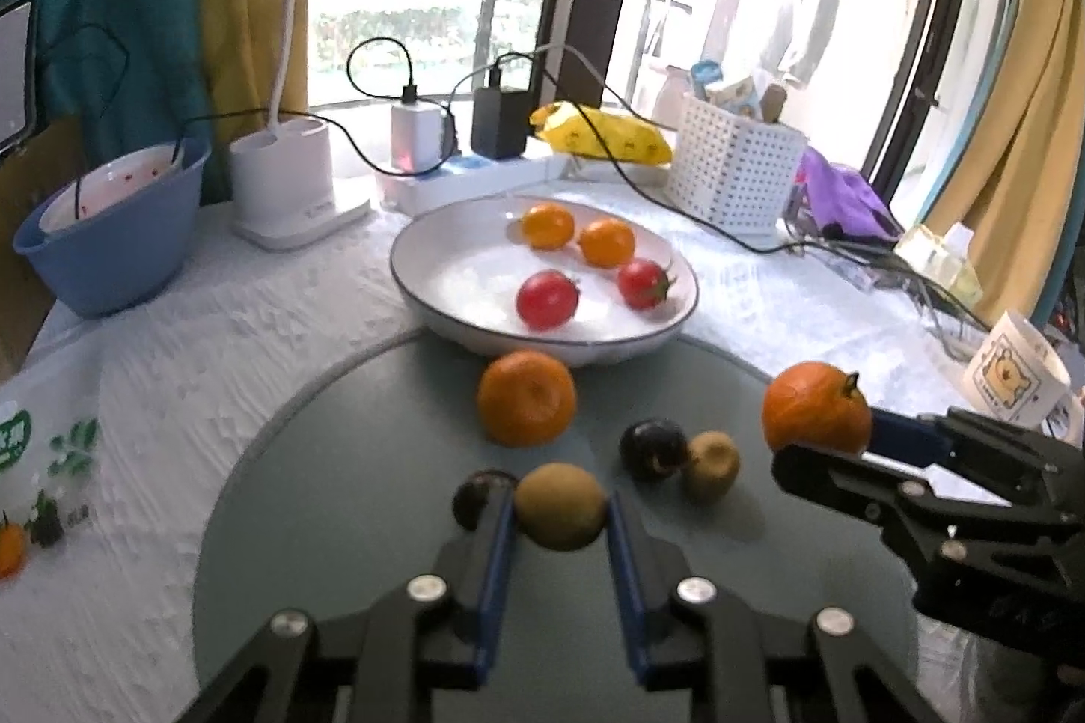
Measured against the white perforated basket near (733, 162), the mid-sized orange near (525, 397) falls to the left in the image.
Carrying the brown kiwi to the white perforated basket near (733, 162) means a horizontal move to the right in the frame.
Looking at the image, the mid-sized orange near (525, 397) is positioned relative to the white perforated basket near (733, 162) in this vertical direction: down.
Seen from the camera, the offset of the white perforated basket near (733, 162) from the dark plum near (652, 451) is 113 millimetres right, 219 millimetres up and 160 millimetres forward.
the depth move for the white perforated basket near (733, 162) to reach the brown kiwi, relative to the camera, is closer
Against the mid-sized orange near (525, 397), in depth from the camera, the white perforated basket near (733, 162) is farther.
In image terms, the vertical direction the white perforated basket near (733, 162) must move to reach the brown kiwi is down.
